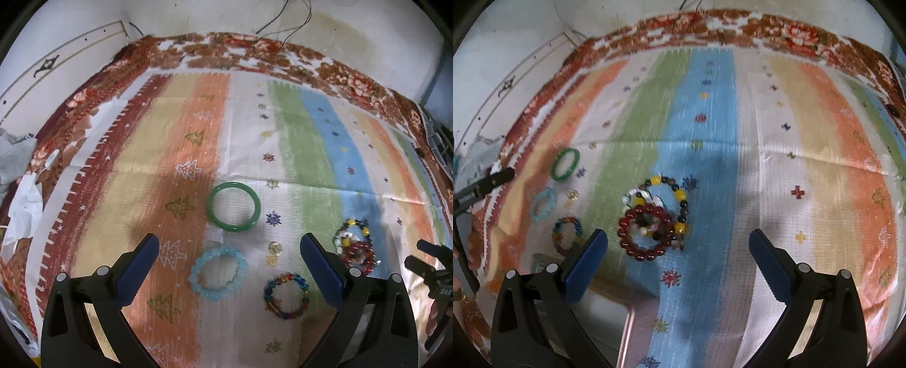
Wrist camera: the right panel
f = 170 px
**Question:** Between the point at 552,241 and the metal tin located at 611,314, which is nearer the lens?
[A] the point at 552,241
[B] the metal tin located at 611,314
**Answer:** B

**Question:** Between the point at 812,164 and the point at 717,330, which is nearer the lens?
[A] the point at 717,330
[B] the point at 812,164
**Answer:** A

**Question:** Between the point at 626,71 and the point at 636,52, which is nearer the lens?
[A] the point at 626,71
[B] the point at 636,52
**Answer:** A

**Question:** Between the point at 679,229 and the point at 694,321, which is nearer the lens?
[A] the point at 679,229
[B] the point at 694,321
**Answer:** B

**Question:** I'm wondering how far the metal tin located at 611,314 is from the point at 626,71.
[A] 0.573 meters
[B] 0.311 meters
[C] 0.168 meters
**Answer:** A

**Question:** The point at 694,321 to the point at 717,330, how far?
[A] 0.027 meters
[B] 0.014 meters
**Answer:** A

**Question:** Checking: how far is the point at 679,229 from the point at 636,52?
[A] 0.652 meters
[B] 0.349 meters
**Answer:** A

